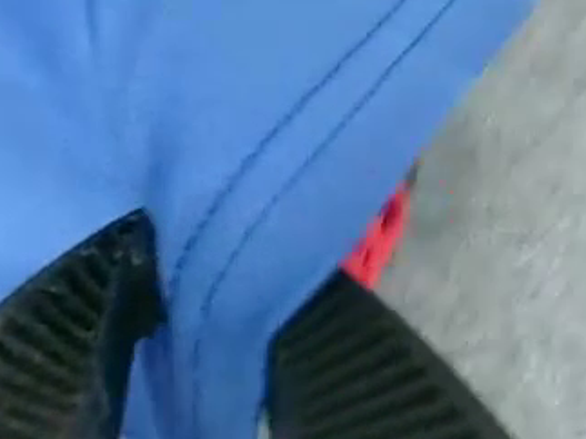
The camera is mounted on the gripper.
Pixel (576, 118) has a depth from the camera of 11.3in.
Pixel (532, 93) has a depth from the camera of 11.0in.
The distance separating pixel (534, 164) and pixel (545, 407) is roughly 3.6in.
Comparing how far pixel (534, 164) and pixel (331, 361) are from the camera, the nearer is pixel (331, 361).
